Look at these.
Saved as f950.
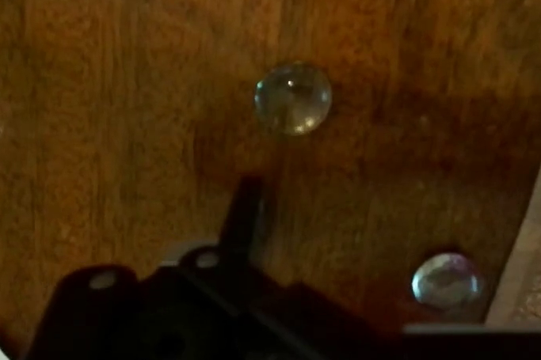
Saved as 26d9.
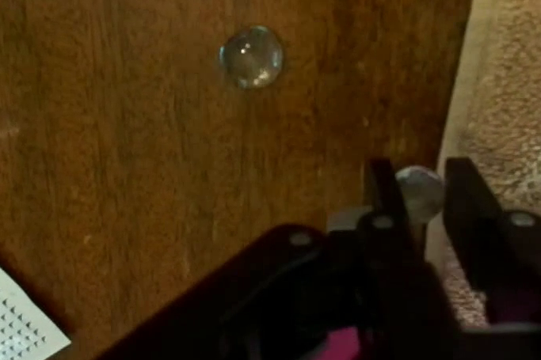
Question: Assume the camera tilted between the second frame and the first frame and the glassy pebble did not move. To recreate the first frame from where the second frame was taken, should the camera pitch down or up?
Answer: Up

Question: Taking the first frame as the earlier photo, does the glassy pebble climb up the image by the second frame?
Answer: Yes

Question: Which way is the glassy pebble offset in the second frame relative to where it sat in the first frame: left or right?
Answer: Left

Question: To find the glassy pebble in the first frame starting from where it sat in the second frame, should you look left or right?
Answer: Right

